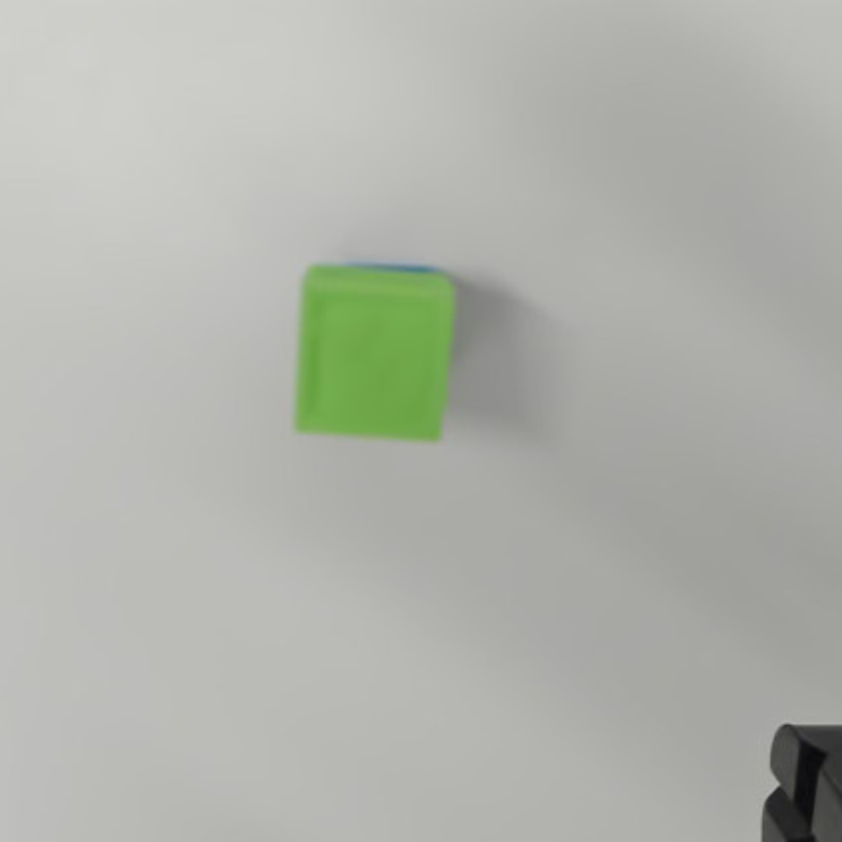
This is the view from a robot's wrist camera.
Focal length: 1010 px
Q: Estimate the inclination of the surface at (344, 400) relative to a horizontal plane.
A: 3 deg
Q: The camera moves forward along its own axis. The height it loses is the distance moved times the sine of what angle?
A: 77 deg
